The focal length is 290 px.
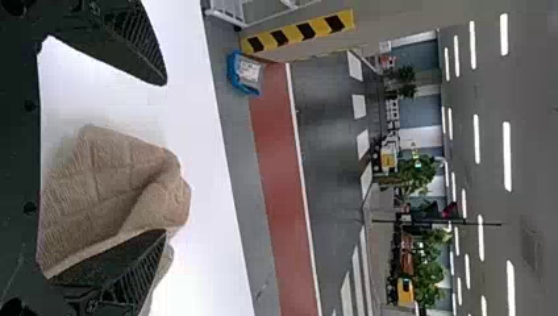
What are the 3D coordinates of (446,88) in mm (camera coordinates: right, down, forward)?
(6798, -2757, 11474)

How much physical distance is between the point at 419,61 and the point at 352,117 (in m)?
9.386

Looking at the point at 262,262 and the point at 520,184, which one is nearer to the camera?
the point at 262,262

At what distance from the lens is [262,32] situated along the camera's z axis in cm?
194.2

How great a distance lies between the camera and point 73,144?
0.244m

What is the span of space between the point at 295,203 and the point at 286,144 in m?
0.598

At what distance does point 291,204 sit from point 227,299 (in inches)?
91.94

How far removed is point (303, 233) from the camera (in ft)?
9.745

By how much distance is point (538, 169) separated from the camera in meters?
3.950

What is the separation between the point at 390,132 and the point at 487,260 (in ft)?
26.730

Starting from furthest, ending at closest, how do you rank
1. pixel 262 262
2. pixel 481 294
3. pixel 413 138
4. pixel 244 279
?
pixel 413 138 → pixel 481 294 → pixel 262 262 → pixel 244 279

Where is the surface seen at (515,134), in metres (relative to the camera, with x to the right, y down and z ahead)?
(3.950, -0.366, 4.719)

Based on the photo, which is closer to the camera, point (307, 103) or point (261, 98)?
point (261, 98)

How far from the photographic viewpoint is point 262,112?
7.573 feet

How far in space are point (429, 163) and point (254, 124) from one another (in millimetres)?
8177

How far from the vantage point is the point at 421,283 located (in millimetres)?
9014

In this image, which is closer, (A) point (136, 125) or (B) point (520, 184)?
(A) point (136, 125)

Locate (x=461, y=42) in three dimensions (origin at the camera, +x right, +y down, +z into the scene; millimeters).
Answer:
(5248, -3288, 8133)

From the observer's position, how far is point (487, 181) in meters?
6.572

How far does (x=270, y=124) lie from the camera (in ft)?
7.977

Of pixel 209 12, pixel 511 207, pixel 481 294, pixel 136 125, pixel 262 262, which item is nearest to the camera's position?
pixel 136 125

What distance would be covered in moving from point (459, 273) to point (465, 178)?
419.2 centimetres

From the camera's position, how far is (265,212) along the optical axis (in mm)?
2232
